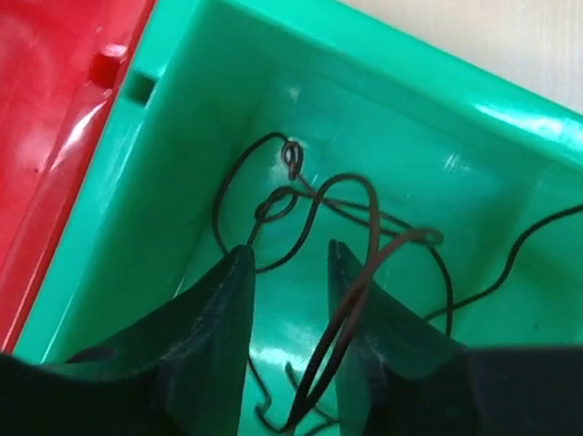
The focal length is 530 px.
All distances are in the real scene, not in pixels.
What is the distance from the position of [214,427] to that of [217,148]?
96mm

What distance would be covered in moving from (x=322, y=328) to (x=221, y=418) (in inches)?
3.94

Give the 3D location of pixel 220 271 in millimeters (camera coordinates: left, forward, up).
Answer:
(16, 121, -12)

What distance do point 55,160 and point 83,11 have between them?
10.1 centimetres

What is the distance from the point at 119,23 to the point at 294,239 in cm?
10.0

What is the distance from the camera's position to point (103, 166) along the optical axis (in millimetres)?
119

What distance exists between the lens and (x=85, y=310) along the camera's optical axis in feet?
0.42

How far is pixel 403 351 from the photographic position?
2.95 inches

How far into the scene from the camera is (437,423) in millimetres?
40

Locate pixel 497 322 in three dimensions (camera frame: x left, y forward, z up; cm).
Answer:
(-5.9, 15.1, -3.0)

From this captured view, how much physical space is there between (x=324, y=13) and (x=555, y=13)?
0.11 meters

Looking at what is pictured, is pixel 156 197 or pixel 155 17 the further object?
pixel 156 197

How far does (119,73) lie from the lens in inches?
4.56

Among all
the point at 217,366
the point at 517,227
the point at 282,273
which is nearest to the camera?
the point at 217,366

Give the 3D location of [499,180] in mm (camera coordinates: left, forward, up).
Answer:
(-69, 172, 13)

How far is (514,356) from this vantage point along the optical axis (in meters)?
0.03

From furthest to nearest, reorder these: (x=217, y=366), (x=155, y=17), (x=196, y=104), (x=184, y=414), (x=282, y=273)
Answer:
(x=282, y=273) > (x=196, y=104) > (x=155, y=17) > (x=217, y=366) > (x=184, y=414)

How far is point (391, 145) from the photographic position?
0.592ft

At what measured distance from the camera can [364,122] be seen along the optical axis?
18.1 centimetres

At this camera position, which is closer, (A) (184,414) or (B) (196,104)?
(A) (184,414)

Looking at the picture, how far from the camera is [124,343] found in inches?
3.21

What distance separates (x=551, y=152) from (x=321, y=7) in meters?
0.06
